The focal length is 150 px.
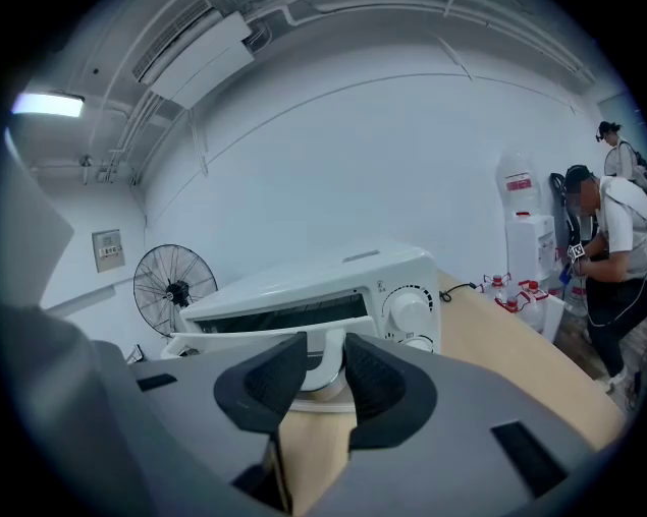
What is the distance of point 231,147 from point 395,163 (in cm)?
136.3

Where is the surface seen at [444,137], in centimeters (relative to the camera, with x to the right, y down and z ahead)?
(82.5, -82.9, 71.8)

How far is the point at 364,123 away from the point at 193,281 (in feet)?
5.672

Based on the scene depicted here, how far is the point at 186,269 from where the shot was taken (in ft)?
3.208

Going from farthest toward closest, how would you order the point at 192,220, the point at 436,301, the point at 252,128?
1. the point at 192,220
2. the point at 252,128
3. the point at 436,301

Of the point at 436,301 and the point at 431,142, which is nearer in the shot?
the point at 436,301

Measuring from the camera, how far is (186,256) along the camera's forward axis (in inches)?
38.14

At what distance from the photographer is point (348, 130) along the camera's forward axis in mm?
865

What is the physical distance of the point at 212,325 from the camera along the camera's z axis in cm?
26.1

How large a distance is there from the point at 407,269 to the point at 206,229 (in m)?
1.701

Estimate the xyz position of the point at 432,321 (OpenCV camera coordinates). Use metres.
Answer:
(0.118, 0.068, 0.139)

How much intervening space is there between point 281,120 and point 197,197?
1110mm

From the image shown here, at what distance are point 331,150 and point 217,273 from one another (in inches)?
57.68

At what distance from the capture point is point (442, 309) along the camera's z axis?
398 mm

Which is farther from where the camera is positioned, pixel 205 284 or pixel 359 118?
pixel 205 284

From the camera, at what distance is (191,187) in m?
1.259

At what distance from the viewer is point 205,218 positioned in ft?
4.148

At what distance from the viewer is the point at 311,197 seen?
1.008 meters

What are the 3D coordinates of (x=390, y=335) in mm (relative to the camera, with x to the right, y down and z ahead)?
(74, 85, 151)

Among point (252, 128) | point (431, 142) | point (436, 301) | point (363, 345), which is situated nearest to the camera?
point (363, 345)

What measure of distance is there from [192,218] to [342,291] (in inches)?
74.01

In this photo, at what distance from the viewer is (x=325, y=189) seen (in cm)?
97.7
